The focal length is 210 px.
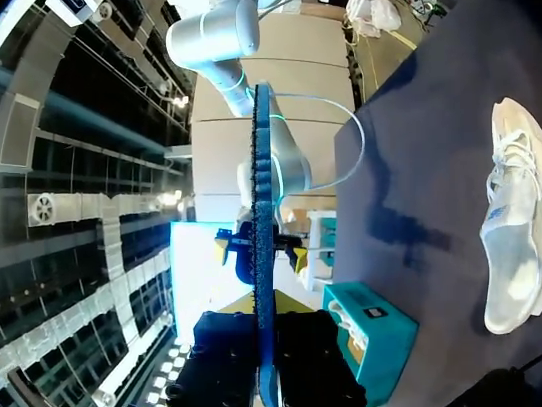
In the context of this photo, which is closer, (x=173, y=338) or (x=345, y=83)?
(x=345, y=83)

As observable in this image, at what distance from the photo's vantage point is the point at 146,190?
5430 millimetres

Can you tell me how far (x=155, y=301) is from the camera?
554.3 centimetres

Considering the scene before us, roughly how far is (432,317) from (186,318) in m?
1.624

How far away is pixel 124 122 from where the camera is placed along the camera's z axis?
13.620 feet

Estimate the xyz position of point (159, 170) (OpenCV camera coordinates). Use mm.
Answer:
(-3517, -1069, 5991)

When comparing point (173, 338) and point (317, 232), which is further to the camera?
point (173, 338)

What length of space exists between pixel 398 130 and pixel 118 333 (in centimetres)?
626.9

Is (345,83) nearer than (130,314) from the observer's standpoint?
Yes

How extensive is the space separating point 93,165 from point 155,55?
3.836m

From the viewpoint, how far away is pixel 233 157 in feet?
7.119

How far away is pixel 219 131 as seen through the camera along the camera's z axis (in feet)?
6.885

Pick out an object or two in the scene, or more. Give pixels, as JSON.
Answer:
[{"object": "shoe", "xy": [518, 225]}, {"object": "insole", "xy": [265, 216]}]

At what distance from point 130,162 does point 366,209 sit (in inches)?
228.68

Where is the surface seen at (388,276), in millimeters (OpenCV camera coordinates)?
(335, 204, 509)

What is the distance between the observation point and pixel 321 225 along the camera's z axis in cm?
193.9

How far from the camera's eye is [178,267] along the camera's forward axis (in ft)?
4.705

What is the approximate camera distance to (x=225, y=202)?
7.484ft
